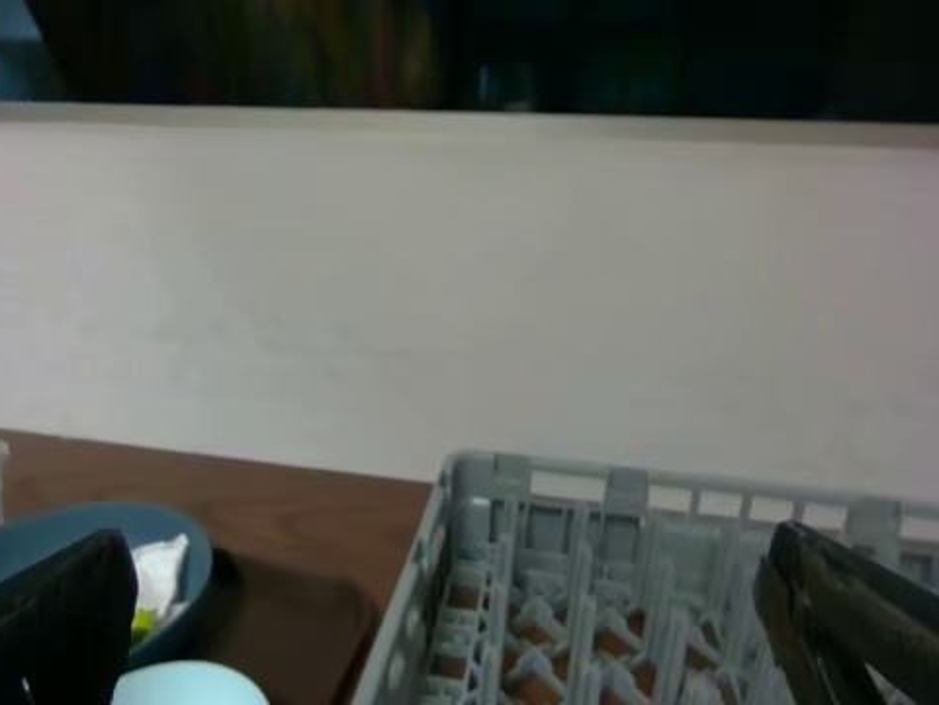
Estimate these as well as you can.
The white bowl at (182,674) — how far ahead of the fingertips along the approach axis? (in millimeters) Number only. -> 183
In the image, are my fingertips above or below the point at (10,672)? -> above
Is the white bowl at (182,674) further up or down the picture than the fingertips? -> down
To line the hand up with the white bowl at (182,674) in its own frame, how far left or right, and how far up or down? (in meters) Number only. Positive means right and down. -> -0.149, 0.254
